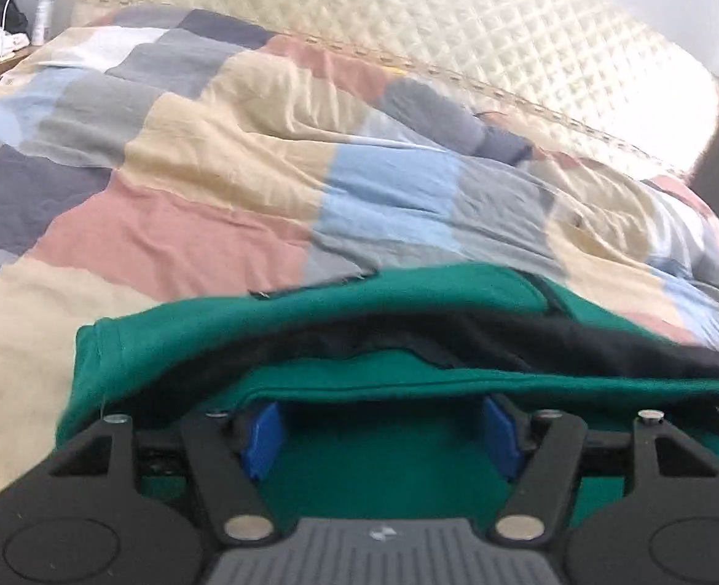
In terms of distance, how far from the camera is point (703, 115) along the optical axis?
1034mm

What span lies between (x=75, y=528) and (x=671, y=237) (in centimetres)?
90.0

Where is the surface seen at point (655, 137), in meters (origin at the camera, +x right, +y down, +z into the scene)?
(0.833, -0.440, 1.063)

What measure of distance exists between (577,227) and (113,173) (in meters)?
0.645

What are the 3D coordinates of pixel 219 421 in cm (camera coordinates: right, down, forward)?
(-3.3, 3.0, 10.1)

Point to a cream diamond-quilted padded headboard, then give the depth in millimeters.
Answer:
(387, 3), 859 millimeters

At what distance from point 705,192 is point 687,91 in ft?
1.300

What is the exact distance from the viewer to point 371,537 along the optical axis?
5.9cm

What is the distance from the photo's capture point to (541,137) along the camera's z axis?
876 millimetres

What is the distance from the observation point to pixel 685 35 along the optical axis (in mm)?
982

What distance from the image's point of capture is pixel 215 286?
367 millimetres

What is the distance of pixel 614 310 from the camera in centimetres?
53.4

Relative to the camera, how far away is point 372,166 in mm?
575

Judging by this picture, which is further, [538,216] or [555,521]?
[538,216]

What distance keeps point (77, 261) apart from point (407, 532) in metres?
0.359

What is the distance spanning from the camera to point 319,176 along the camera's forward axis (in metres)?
0.553

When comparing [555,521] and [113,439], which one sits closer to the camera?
[555,521]

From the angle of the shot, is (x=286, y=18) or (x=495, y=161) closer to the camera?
(x=495, y=161)
